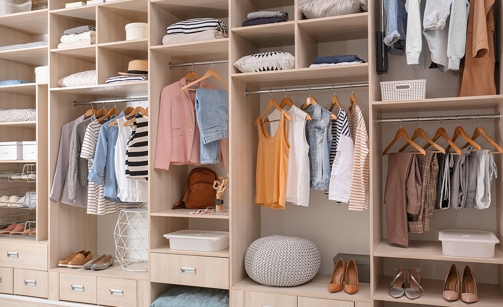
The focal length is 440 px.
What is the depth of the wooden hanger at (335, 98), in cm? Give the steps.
Opposite edges: (332, 85), (341, 108)
Actual size ≈ 16.4 cm
Size in pixels = √((341 - 332)² + (108 - 85)²) = 25 px
Depth = focal length · actual size / size in pixels = 440 · 16.4 / 25 = 288.6 cm
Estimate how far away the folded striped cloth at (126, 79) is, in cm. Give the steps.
Opposite edges: (106, 80), (148, 77)
Actual size ≈ 30.5 cm
Size in pixels = √((148 - 106)² + (80 - 77)²) = 42 px
Depth = focal length · actual size / size in pixels = 440 · 30.5 / 42 = 319.5 cm
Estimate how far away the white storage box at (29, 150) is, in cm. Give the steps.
Opposite edges: (29, 141), (29, 159)
Actual size ≈ 14.9 cm
Size in pixels = 159 - 141 = 18 px
Depth = focal length · actual size / size in pixels = 440 · 14.9 / 18 = 364.2 cm
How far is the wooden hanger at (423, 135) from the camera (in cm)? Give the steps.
Opposite edges: (399, 150), (445, 151)
Actual size ≈ 29.7 cm
Size in pixels = √((445 - 399)² + (151 - 150)²) = 46 px
Depth = focal length · actual size / size in pixels = 440 · 29.7 / 46 = 284.1 cm
